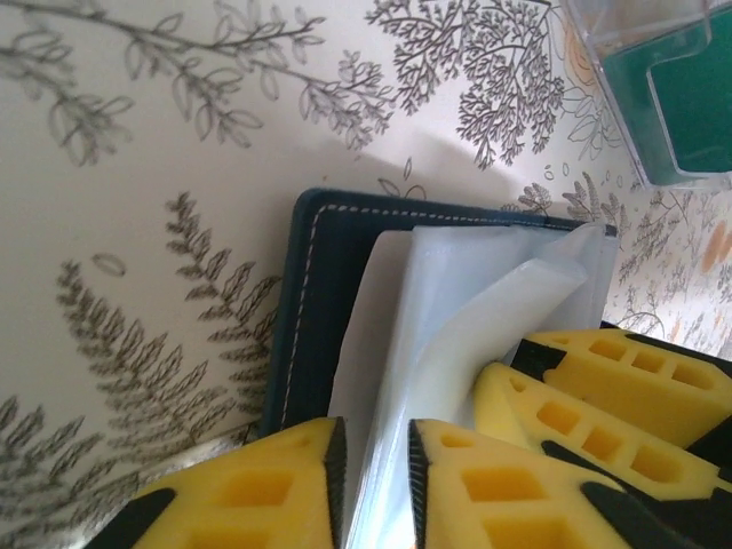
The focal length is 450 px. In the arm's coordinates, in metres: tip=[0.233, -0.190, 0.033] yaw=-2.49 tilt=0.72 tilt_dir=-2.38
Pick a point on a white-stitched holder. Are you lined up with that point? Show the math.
White-stitched holder: pixel (315, 309)
Going straight down, the gripper lands at: (345, 411)
Gap right in the picture ≈ -0.005 m
Gap up in the picture ≈ 0.028 m
Picture right, in the arm's axes = (cos(yaw), sin(yaw)) = (cos(-2.49), sin(-2.49)) = (-0.795, -0.606)
Picture up, in the arm's axes = (-sin(yaw), cos(yaw)) = (0.606, -0.795)
Move = gap right × picture right + gap up × picture up = -0.005 × (-0.795, -0.606) + 0.028 × (0.606, -0.795) = (0.021, -0.019) m
New position = tip + move = (0.233, -0.190) + (0.021, -0.019) = (0.254, -0.209) m
Length of the move = √(0.021² + (-0.019)²) = 0.028 m
Lined up (within 0.02 m)? 0.028 ≥ 0.02, so no
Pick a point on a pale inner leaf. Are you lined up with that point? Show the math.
Pale inner leaf: pixel (368, 343)
Going straight down, the gripper lands at: (345, 411)
Gap right in the picture ≈ 0.008 m
Gap up in the picture ≈ 0.015 m
Picture right, in the arm's axes = (cos(yaw), sin(yaw)) = (cos(-2.49), sin(-2.49)) = (-0.795, -0.606)
Picture up, in the arm's axes = (-sin(yaw), cos(yaw)) = (0.606, -0.795)
Move = gap right × picture right + gap up × picture up = 0.008 × (-0.795, -0.606) + 0.015 × (0.606, -0.795) = (0.003, -0.017) m
New position = tip + move = (0.233, -0.190) + (0.003, -0.017) = (0.236, -0.207) m
Length of the move = √(0.003² + (-0.017)²) = 0.017 m
Lined up (within 0.02 m)? 0.017 < 0.02, so yes
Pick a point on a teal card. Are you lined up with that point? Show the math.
Teal card: pixel (675, 90)
Going straight down, the gripper lands at: (345, 411)
Gap right in the picture ≈ 0.126 m
Gap up in the picture ≈ 0.068 m
Picture right, in the arm's axes = (cos(yaw), sin(yaw)) = (cos(-2.49), sin(-2.49)) = (-0.795, -0.606)
Picture up, in the arm's axes = (-sin(yaw), cos(yaw)) = (0.606, -0.795)
Move = gap right × picture right + gap up × picture up = 0.126 × (-0.795, -0.606) + 0.068 × (0.606, -0.795) = (-0.059, -0.130) m
New position = tip + move = (0.233, -0.190) + (-0.059, -0.130) = (0.174, -0.320) m
Length of the move = √((-0.059)² + (-0.130)²) = 0.143 m
Lined up (within 0.02 m)? 0.143 ≥ 0.02, so no
